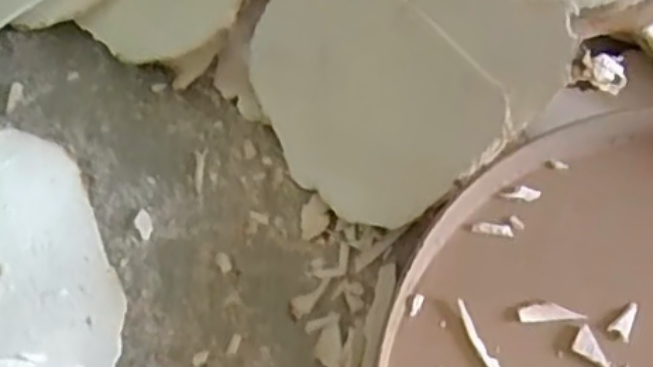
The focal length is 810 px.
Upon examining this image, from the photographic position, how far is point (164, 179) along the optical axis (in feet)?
1.476

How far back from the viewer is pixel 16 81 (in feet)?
1.596

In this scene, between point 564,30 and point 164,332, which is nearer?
point 564,30

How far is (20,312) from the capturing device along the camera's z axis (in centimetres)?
40.8

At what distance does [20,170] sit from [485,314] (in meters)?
0.256

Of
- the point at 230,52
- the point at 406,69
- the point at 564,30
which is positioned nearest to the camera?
the point at 564,30

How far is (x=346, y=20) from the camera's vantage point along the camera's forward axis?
41.6 centimetres

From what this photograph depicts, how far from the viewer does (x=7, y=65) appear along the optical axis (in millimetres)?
495

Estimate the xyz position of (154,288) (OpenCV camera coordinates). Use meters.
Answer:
(-0.088, 0.054, 0.421)

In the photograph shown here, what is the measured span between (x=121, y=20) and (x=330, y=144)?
153 mm

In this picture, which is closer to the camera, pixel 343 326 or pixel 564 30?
pixel 564 30

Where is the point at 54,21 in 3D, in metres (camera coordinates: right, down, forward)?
(-0.161, -0.096, 0.489)

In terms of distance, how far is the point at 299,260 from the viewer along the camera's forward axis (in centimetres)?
42.2

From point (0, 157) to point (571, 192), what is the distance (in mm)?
303

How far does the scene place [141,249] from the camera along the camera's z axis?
1.416ft

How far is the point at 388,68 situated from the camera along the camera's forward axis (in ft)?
1.327

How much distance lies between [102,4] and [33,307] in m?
0.185

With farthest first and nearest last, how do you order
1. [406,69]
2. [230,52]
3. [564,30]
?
[230,52], [406,69], [564,30]

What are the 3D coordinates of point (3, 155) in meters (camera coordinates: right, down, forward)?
(-0.173, -0.015, 0.446)

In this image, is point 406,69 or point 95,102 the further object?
point 95,102

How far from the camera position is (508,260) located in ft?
1.306

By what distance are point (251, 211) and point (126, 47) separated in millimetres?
124

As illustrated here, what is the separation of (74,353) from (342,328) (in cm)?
12.9
